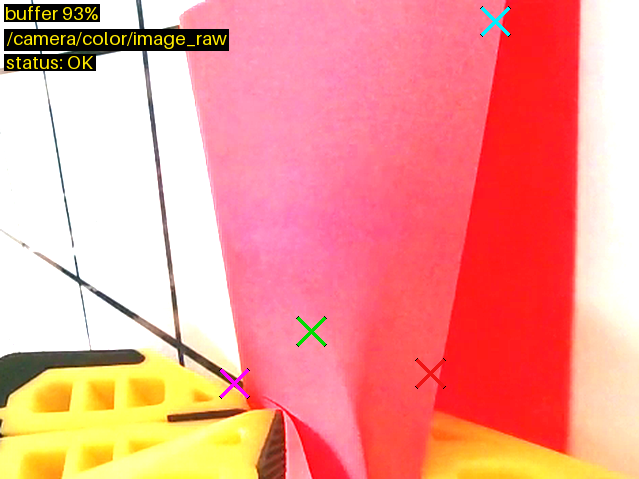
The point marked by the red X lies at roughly 7.7cm from the camera.
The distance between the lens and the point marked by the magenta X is 16.2cm.
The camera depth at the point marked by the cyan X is 6.3cm.
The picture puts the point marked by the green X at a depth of 10.3cm.
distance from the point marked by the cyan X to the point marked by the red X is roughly 4.8cm
